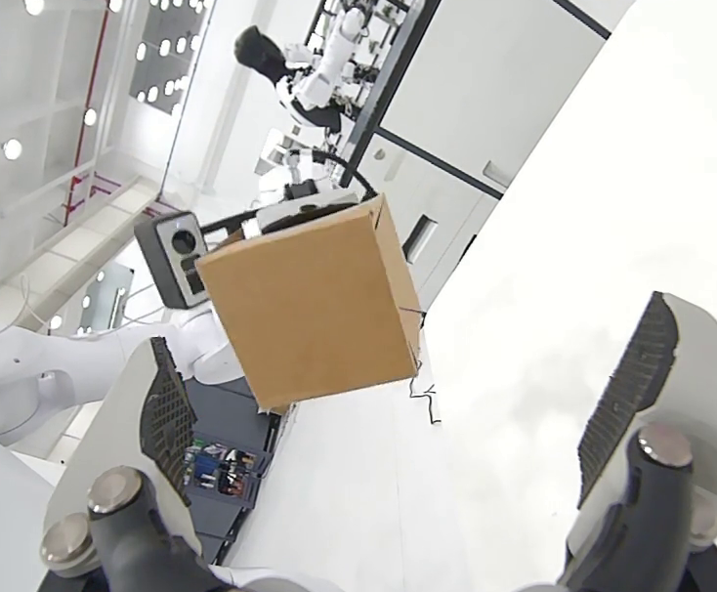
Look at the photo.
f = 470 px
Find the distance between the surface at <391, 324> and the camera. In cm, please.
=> Around 21.0 cm
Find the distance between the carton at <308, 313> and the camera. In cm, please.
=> Around 21.0 cm
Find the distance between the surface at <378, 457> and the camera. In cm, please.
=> Around 267.0 cm
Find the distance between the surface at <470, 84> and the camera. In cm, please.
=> Around 88.8 cm
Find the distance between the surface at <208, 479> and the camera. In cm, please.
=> Around 486.9 cm
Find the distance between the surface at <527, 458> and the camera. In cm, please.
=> Around 44.0 cm
